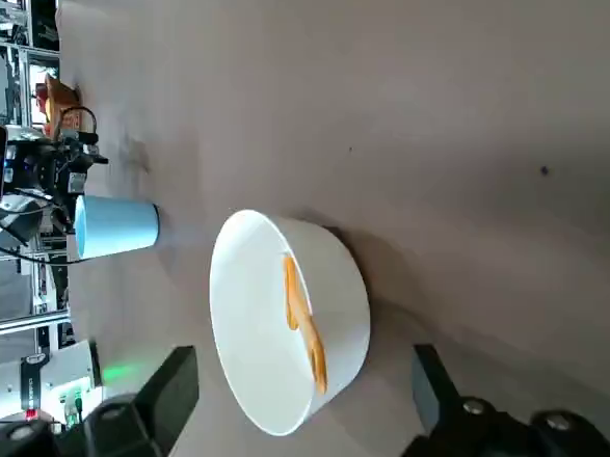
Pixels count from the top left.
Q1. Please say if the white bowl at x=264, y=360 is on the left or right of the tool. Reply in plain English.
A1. To bring the tool in line with the white bowl at x=264, y=360, nudge it left.

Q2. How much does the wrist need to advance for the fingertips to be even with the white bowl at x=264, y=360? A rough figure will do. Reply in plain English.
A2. Counting only the direction the gripper points, the white bowl at x=264, y=360 is ahead of the jaw tips by 3 in.

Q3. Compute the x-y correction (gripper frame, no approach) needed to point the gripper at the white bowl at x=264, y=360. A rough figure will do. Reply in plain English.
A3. To center the white bowl at x=264, y=360 on the tool axis, the gripper moves 1 in to the left and 2 in down.

